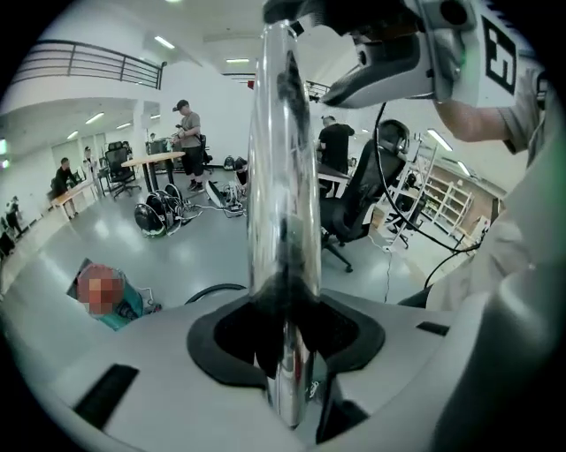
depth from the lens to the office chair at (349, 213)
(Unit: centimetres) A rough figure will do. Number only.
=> 84
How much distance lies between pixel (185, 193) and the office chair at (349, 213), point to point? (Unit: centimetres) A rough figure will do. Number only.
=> 269
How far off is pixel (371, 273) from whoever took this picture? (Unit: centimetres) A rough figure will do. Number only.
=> 123
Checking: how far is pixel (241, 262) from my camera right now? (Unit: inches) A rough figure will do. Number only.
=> 45
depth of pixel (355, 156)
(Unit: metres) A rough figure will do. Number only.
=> 3.13
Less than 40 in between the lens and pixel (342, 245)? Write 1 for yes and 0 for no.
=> 0
